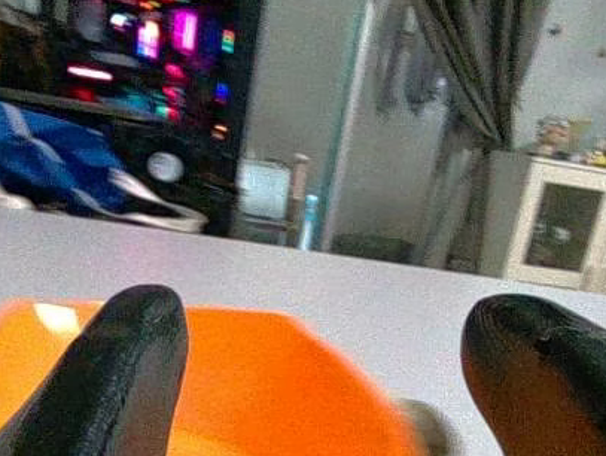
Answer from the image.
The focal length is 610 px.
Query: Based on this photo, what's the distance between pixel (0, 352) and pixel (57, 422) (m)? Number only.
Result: 0.220
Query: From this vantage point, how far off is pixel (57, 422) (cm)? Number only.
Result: 6.1
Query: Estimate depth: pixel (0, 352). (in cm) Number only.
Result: 25.1
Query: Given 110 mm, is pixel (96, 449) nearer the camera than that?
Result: yep
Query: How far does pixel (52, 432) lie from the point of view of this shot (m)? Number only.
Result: 0.059
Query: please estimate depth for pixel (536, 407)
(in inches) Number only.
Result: 3.2
